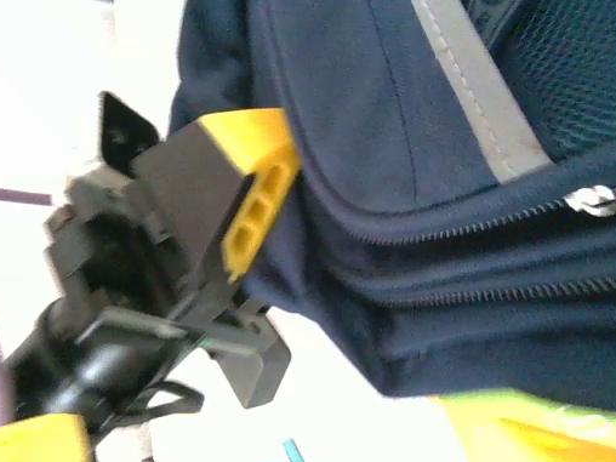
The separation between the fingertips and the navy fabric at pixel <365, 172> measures 0.08 m.
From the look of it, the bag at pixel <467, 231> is 0.12 m from the camera.
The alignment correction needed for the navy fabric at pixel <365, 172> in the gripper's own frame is 0.02 m right and 0.03 m up.
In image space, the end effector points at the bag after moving up.
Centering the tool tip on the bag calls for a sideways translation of 0.05 m right.
